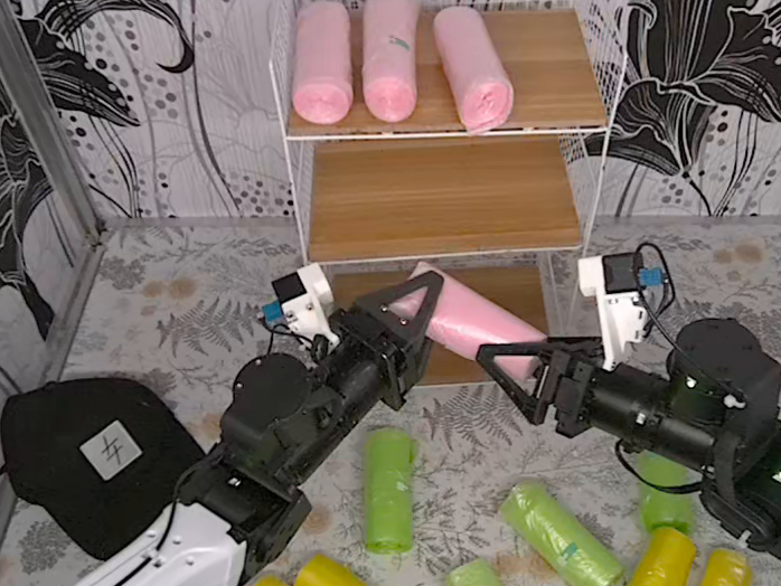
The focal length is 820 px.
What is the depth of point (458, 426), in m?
1.019
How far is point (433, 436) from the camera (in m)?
1.006
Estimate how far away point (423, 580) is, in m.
0.891
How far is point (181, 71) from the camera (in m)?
1.078
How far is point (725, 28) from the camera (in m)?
1.042
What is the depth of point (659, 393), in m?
0.620
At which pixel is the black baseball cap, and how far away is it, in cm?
(75, 447), 91.5 cm
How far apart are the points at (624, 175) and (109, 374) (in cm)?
77.8
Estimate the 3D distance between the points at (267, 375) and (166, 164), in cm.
71.8
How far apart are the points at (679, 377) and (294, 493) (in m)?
0.293
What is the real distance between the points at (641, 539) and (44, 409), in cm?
69.6
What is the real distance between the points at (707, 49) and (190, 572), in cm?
89.2
